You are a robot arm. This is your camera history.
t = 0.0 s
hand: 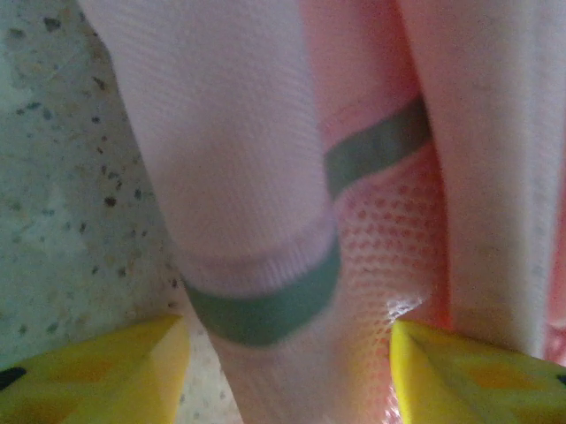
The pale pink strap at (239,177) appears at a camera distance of 66 millimetres.
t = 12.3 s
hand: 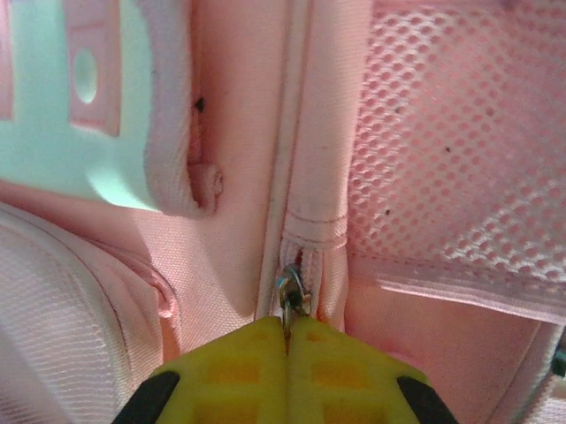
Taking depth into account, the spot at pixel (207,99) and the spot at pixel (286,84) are 21 millimetres apart.
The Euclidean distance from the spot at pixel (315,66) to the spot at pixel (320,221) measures 36 millimetres.
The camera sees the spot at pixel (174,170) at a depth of 81 millimetres.
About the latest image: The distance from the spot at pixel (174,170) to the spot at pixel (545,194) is 83 millimetres.
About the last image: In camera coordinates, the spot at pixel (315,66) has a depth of 77 millimetres.
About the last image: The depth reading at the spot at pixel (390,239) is 90 millimetres.
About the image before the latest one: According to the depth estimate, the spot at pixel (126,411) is 62 millimetres from the camera.
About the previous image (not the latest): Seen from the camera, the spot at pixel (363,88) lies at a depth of 82 millimetres.
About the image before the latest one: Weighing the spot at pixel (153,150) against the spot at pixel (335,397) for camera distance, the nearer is the spot at pixel (153,150).
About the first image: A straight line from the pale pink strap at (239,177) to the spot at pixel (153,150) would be 18 millimetres long.
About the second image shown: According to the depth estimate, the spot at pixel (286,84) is 82 millimetres from the camera.
